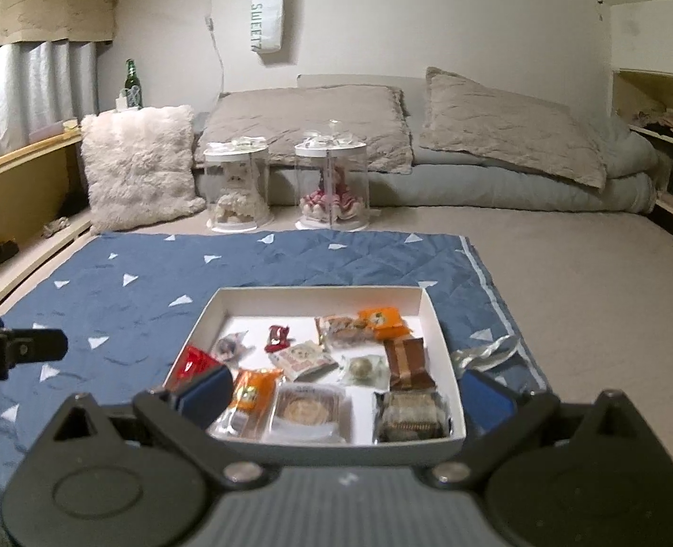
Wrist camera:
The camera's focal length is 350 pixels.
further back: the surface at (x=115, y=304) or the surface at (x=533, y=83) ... The surface at (x=533, y=83).
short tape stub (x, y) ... Can't see any short tape stub.
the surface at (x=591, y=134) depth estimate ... 1061 millimeters.
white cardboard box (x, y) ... (x=431, y=320)
